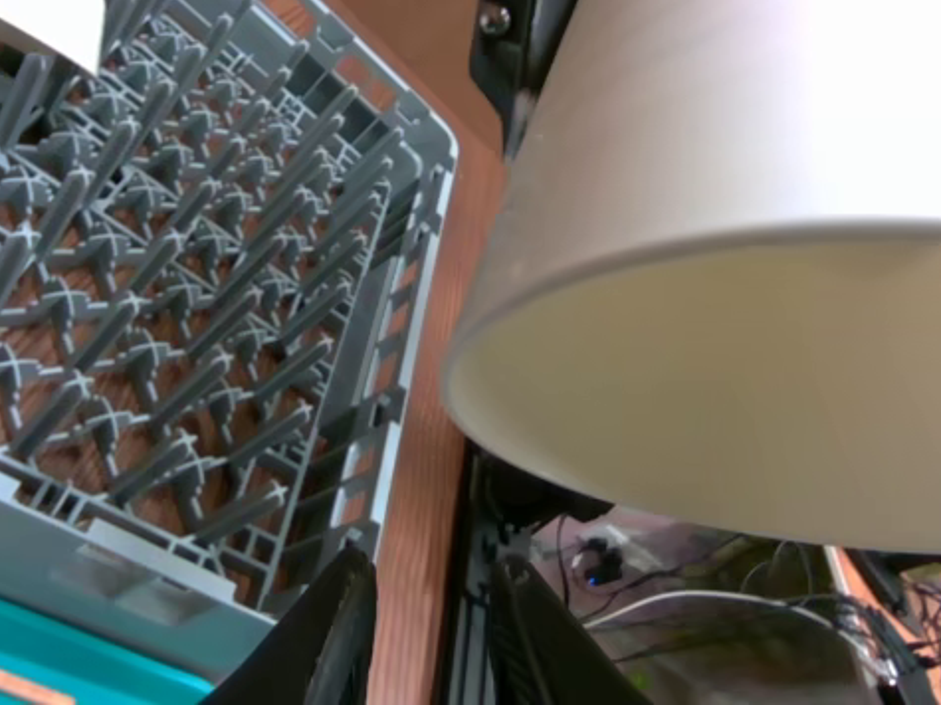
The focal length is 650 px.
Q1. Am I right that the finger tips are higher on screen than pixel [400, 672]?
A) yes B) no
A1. A)

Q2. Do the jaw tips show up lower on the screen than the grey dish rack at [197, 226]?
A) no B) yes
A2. B)

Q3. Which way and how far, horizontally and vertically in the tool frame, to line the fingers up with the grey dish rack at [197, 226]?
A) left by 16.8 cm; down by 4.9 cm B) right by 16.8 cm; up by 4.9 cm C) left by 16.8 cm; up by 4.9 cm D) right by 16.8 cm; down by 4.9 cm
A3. A)

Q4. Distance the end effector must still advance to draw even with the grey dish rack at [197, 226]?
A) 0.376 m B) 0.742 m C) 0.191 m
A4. A)

